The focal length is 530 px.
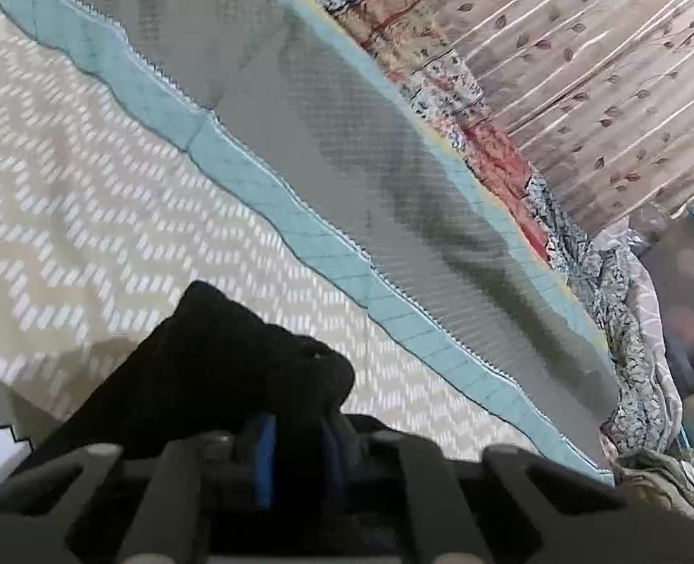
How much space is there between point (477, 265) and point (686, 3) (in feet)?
3.876

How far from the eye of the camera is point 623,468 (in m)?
0.869

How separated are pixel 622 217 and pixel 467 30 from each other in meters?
0.778

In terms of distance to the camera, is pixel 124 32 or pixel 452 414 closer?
pixel 124 32

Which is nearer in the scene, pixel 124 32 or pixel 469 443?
pixel 124 32

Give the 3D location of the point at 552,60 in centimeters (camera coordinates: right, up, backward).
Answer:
(58.3, 61.5, -130.3)

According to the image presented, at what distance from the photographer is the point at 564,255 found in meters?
1.096

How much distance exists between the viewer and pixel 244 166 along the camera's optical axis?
48.5cm

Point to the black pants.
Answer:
(235, 361)

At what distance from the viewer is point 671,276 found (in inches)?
56.21

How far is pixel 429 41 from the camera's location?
3.299 ft

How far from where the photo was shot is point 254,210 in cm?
45.6

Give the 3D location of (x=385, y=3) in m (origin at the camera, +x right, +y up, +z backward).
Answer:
(0.084, 0.546, -0.934)

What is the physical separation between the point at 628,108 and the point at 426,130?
102.4cm

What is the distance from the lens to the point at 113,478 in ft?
0.254

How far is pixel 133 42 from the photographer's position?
449mm

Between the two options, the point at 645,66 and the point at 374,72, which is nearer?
the point at 374,72

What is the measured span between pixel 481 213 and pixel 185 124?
46.8 cm
